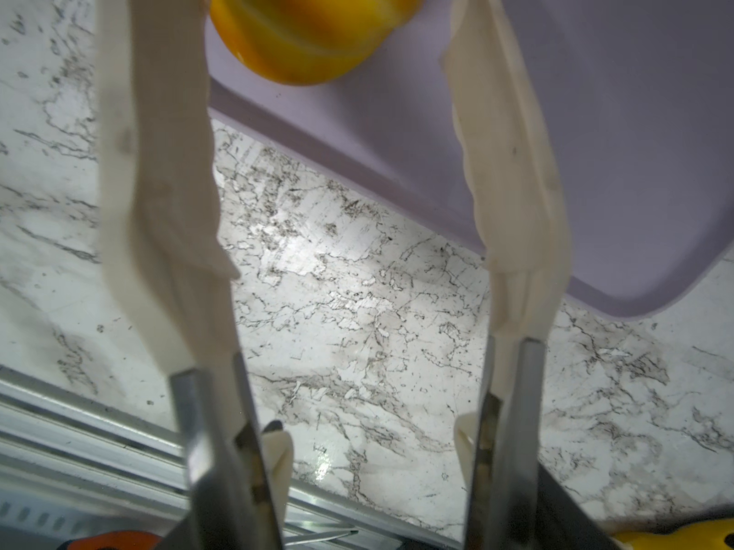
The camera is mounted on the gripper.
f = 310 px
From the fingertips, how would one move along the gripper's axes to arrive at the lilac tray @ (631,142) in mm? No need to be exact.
109 mm right, 71 mm up, 82 mm forward
